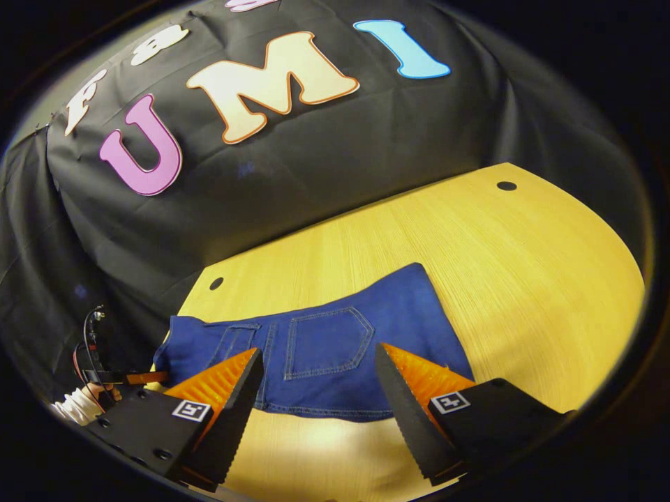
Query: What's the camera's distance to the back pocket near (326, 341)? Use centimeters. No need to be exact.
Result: ~28 centimeters.
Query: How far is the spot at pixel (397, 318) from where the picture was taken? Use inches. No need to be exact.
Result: ~11 inches.
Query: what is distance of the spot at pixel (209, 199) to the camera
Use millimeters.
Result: ~544 millimeters.
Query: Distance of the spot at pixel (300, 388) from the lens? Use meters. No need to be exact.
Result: ~0.23 meters.
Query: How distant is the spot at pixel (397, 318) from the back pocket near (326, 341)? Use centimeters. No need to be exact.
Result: ~10 centimeters.
